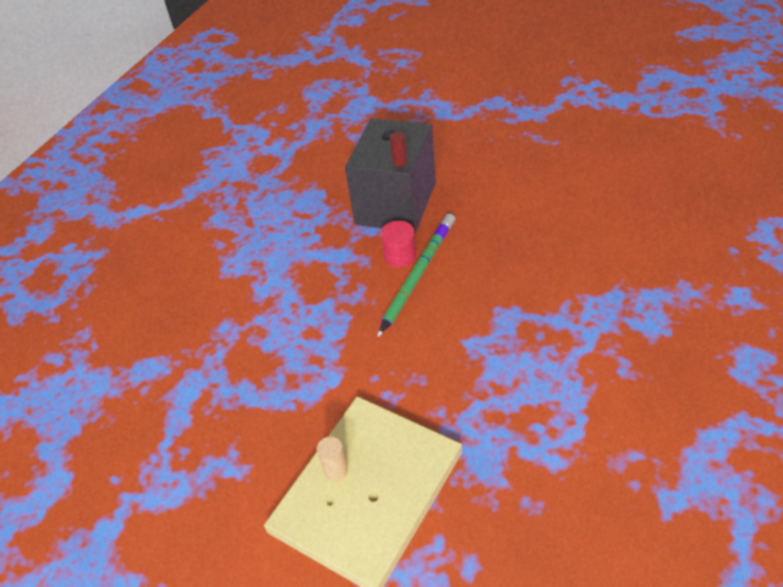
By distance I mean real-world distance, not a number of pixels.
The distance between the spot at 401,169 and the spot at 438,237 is 6 cm.
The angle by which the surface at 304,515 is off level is 0 deg.
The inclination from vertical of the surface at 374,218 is 0 deg.
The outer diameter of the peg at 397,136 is 1 cm.
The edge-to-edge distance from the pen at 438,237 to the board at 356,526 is 6 cm.
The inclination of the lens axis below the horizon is 47 deg.
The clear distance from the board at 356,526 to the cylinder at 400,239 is 13 cm.
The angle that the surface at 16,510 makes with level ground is 0 deg.
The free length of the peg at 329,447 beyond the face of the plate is 3 cm.
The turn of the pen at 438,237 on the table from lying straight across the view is 64 deg.
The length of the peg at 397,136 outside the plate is 2 cm.
